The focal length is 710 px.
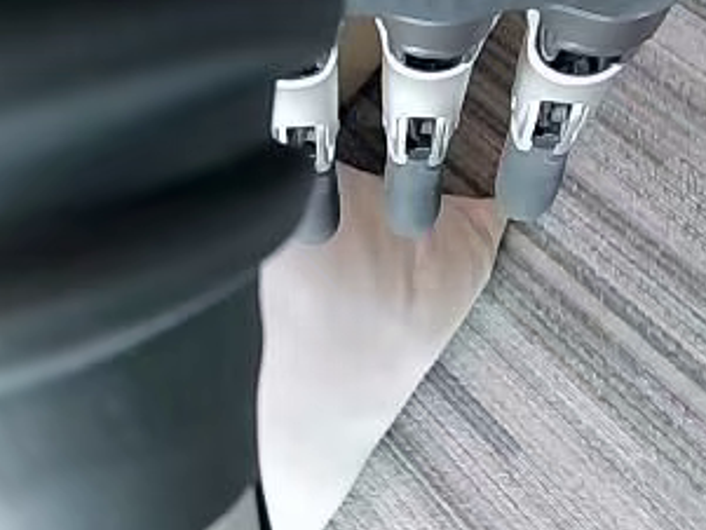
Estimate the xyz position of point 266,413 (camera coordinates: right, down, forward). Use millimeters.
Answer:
(-64, 111, 523)

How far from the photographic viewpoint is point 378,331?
0.534 meters

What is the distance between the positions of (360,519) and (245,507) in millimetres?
626

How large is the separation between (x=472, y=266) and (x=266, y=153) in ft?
1.759

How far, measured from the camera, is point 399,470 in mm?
641

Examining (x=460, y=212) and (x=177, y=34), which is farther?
(x=460, y=212)

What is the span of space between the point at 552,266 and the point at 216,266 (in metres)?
0.550

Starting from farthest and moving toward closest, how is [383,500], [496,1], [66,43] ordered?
[383,500] > [496,1] > [66,43]

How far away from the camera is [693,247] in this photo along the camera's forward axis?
0.534 meters

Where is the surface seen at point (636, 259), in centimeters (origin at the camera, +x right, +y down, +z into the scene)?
(22.1, -0.4, 55.2)

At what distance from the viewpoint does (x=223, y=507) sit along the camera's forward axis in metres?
0.068

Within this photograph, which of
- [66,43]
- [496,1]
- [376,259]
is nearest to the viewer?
[66,43]

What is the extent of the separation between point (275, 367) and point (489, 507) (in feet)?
0.801

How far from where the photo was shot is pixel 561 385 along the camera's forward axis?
1.889ft

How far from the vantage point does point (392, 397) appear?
0.587m

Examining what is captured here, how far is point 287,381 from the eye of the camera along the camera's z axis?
50.9 cm

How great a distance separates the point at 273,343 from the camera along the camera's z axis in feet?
1.562

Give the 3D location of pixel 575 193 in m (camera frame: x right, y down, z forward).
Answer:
(0.181, -0.057, 0.576)

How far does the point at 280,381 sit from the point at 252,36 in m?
0.459

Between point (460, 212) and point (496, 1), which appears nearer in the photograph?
point (496, 1)

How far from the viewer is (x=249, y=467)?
72mm
